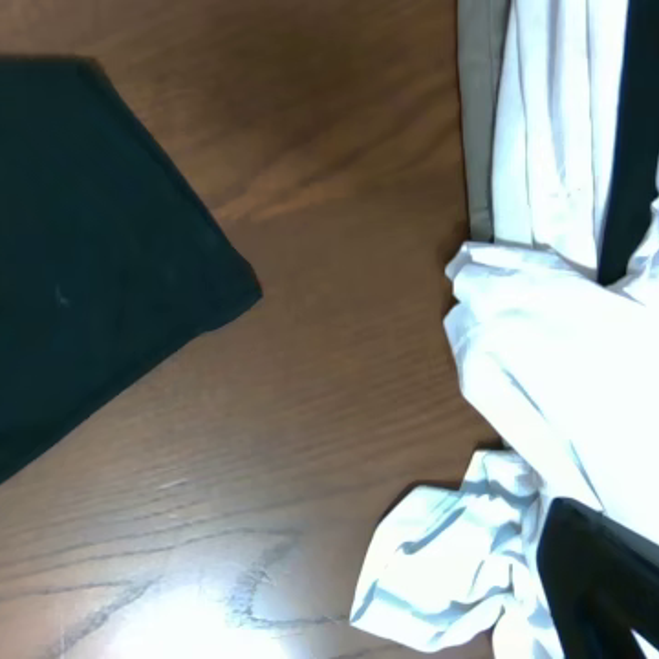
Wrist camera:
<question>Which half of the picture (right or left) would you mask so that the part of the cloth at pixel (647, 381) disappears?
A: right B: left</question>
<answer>A</answer>
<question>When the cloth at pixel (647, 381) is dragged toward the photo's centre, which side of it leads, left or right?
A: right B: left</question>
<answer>B</answer>
